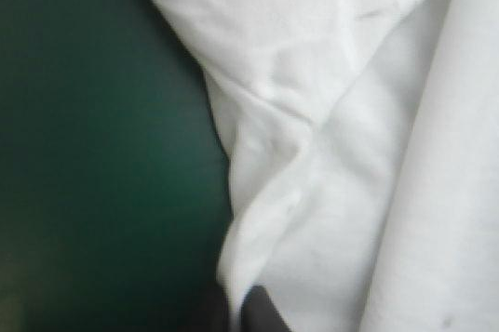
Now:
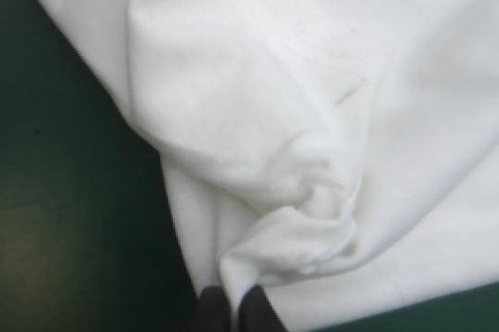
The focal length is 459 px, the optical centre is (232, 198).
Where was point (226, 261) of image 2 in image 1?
moved
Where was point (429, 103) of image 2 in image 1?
out of view
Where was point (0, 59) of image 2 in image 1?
out of view
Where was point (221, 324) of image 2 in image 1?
on the gripper
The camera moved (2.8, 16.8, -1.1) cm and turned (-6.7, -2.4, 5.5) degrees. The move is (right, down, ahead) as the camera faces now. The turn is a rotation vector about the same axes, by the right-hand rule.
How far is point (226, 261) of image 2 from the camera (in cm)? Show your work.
In image 1: it moved, so can't triangulate
Estimated depth ≈ 11.9 cm
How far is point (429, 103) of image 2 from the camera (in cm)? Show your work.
In image 1: out of view, so can't triangulate
Estimated depth ≈ 14.7 cm
